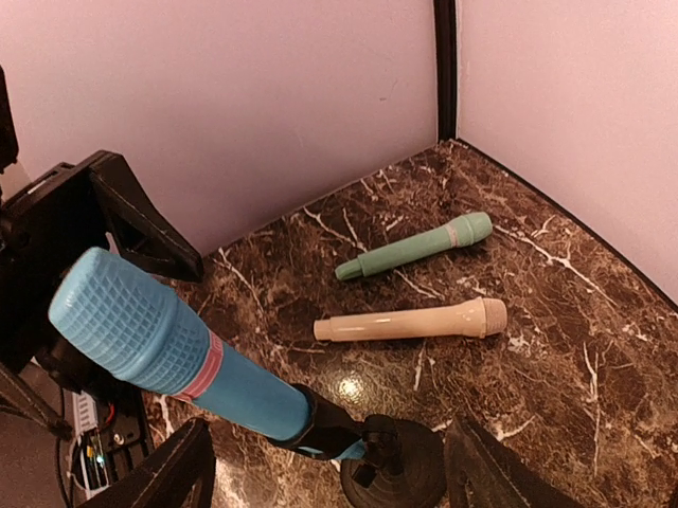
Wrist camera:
Prompt: If you cut out the beige microphone at 481,316 and the blue microphone at 128,322 and pasted them in a row keeping their left-to-right order, which would be leftmost, the blue microphone at 128,322 or the beige microphone at 481,316?
Response: The blue microphone.

Prompt: Suppose a tracker confused the two and placed the blue microphone at 128,322 at the green microphone at 469,228's location. In the image, is its error toward the right or left?
Response: Right.

Prompt: Nudging the green microphone at 469,228 sideways with fingers on its right side in the camera's view: away from the gripper or toward the gripper?
Response: Toward the gripper.

Prompt: If you pull the beige microphone at 481,316 toward the centre of the photo, on which side of it are you, right or left?
Response: Left.

Prompt: Scanning the photo from top to bottom, which of the green microphone at 469,228 or the beige microphone at 481,316 would you reach last?
Response: The beige microphone.

